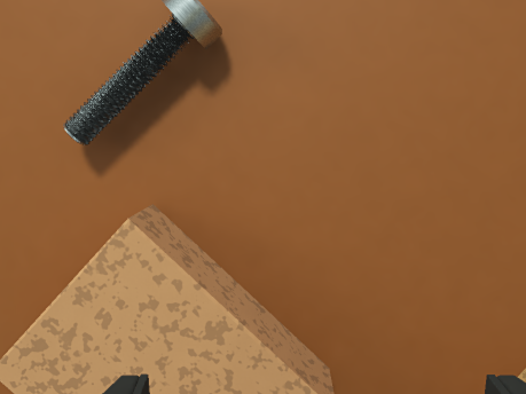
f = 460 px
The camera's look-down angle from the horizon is 81 deg.
